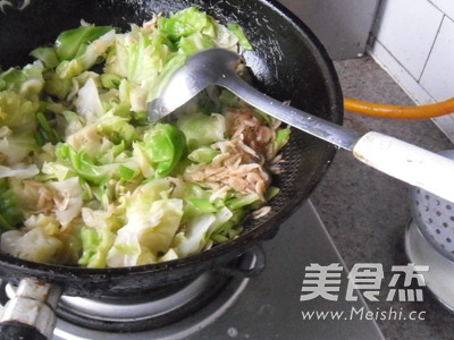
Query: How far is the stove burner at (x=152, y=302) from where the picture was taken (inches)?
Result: 23.4
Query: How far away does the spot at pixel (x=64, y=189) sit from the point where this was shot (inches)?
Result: 23.6
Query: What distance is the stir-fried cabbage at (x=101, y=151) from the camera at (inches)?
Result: 24.5
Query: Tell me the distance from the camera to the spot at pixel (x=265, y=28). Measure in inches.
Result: 25.7
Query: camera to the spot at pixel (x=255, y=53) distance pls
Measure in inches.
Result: 26.1
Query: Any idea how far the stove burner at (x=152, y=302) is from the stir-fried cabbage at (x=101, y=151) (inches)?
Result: 4.2
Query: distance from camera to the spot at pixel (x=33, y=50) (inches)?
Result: 27.6
